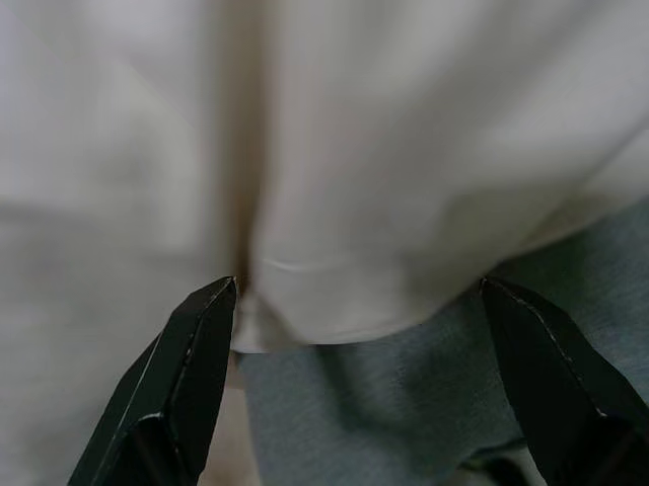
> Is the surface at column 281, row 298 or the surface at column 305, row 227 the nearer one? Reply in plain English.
The surface at column 305, row 227 is closest.
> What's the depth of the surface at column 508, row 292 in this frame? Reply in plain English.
9.3cm or so.
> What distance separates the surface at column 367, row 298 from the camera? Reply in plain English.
That's 10.8cm.
